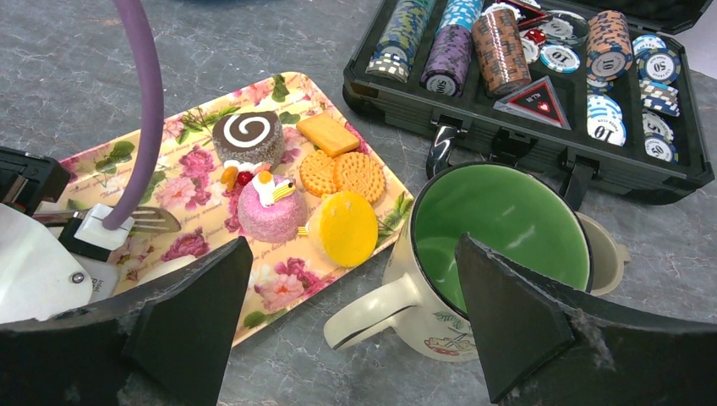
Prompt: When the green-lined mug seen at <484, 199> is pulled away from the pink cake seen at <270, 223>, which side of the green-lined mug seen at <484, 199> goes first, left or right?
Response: Right.

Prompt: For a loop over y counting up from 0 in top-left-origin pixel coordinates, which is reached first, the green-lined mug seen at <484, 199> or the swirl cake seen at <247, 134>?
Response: The swirl cake.

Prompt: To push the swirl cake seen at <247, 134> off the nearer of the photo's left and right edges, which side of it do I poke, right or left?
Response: Right.

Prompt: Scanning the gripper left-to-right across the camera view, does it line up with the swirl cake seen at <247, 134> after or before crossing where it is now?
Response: Before.

